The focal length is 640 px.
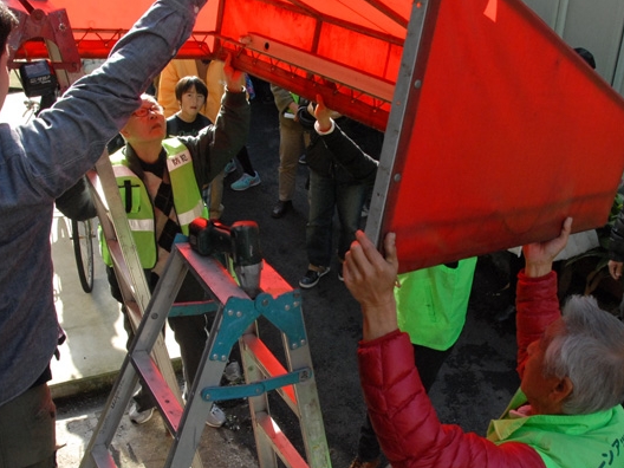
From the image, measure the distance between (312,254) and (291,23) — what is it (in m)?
2.78

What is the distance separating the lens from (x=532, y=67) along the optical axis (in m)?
1.49

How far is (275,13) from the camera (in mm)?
2786

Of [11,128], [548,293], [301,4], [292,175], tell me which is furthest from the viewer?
[292,175]

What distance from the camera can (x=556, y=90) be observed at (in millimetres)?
1562

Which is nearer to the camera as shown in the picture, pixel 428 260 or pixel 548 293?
pixel 428 260

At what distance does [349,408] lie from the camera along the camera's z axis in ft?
12.7

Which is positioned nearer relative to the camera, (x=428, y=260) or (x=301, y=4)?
(x=428, y=260)

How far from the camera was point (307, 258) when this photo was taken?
5.60 meters

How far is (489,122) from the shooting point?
148cm

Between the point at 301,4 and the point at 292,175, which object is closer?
the point at 301,4

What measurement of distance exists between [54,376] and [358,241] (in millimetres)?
2915

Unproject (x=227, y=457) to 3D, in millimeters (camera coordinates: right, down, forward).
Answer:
(-448, 1188, 3331)

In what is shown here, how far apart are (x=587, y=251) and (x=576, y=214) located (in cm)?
297

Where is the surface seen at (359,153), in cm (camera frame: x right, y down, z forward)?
(22, -36, 290)

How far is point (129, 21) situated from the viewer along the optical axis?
9.42 ft

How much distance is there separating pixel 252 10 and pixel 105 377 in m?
2.25

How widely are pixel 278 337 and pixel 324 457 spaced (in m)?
2.84

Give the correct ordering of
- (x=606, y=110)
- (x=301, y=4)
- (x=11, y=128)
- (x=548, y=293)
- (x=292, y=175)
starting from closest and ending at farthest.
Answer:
(x=11, y=128)
(x=606, y=110)
(x=548, y=293)
(x=301, y=4)
(x=292, y=175)

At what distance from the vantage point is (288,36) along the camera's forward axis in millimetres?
2729

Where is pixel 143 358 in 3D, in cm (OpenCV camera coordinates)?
(-53, 39, 197)

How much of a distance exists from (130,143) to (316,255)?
259 centimetres

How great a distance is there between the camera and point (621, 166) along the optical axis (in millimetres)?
1870
